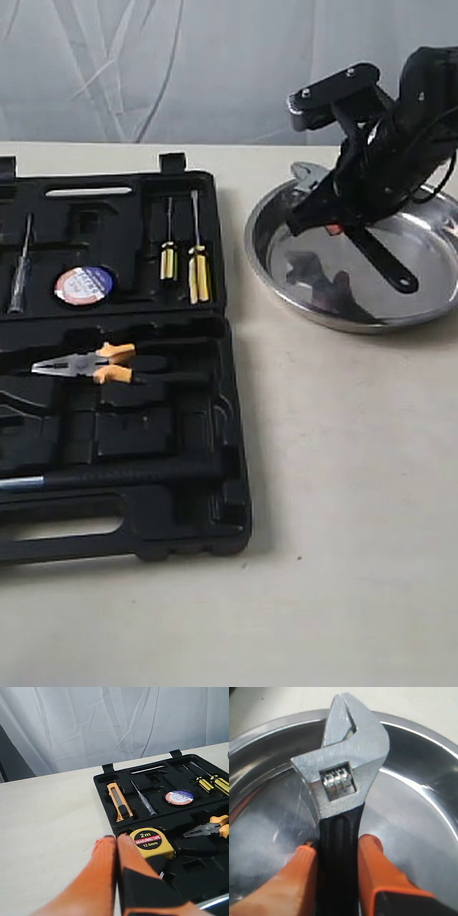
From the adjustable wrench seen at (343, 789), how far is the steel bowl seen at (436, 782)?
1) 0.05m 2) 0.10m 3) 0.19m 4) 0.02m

2) 0.10m

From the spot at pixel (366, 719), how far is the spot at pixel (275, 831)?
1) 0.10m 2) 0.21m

1) 0.10m

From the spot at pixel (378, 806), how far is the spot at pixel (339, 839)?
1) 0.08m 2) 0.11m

1) 0.08m

